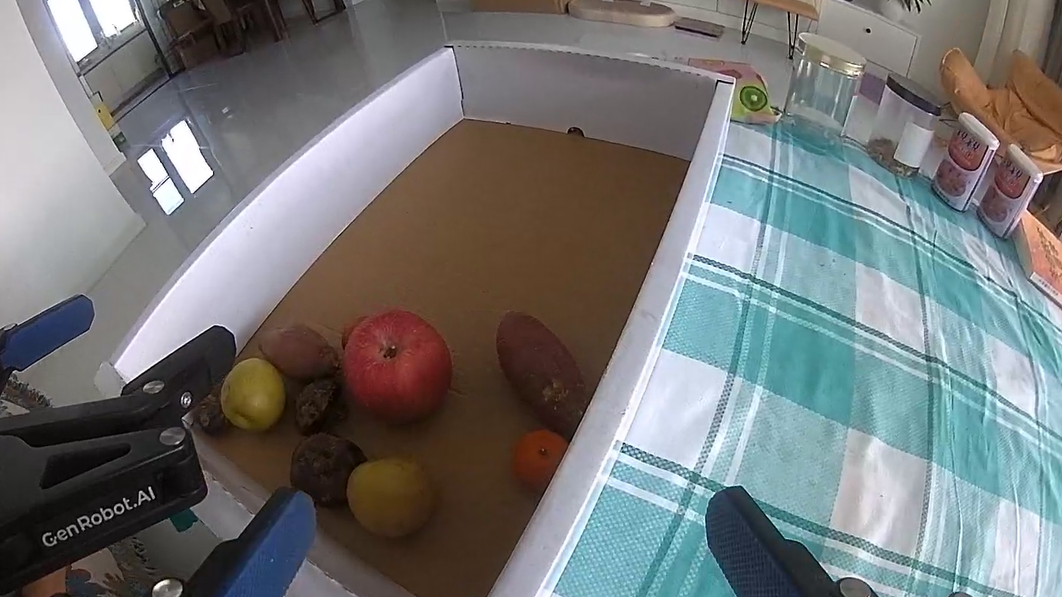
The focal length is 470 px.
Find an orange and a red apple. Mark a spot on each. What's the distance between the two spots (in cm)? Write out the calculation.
Orange: at (540, 451), depth: about 24.9 cm
Red apple: at (393, 363), depth: about 25.7 cm
Offset in the image plane: about 9.5 cm
Depth offset = 25.7 - 24.9 = 0.8 cm
Straight-line distance = sqrt(offset in the image plane^2 + depth offset^2) = sqrt(9.5^2 + 0.8^2) = 9.5 cm
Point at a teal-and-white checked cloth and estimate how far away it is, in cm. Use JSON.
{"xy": [859, 359], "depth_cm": 28.4}
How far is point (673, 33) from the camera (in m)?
1.888
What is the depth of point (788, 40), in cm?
176.0
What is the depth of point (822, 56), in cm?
35.8
